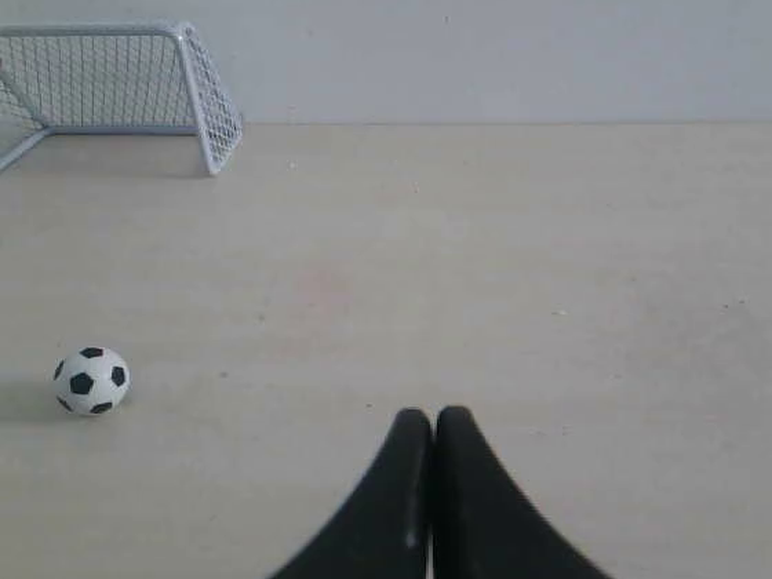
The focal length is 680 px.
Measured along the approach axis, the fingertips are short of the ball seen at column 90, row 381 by 8.0 inches.
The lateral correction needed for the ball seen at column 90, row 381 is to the left.
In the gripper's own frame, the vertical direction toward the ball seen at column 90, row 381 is down.
